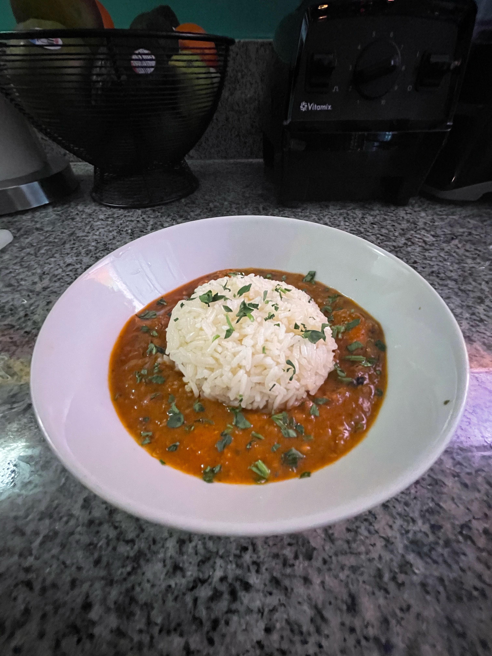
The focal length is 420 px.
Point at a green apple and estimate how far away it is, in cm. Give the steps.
Position in the image: (194, 86)
Opposite edges: (188, 50), (199, 124)
Apparent span = √((199 − 188)² + (124 − 50)²) = 75 px
Physical span ≈ 6.6 cm
Depth = focal length × physical span ÷ apparent span = 420 × 6.6 ÷ 75 = 37.0 cm
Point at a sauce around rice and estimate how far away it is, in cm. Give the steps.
Position in the image: (239, 428)
Opposite edges: (115, 405), (384, 389)
Apparent span = √((384 − 115)² + (405 − 389)²) = 269 px
Physical span ≈ 15.4 cm
Depth = focal length × physical span ÷ apparent span = 420 × 15.4 ÷ 269 = 24.0 cm
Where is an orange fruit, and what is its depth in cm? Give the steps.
Position in the image: (199, 46)
Opposite edges: (180, 25), (218, 67)
Apparent span = √((218 − 180)² + (67 − 25)²) = 57 px
Physical span ≈ 5.1 cm
Depth = focal length × physical span ÷ apparent span = 420 × 5.1 ÷ 57 = 37.6 cm
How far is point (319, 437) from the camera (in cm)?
22.3
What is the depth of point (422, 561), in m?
0.179
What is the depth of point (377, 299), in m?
0.289
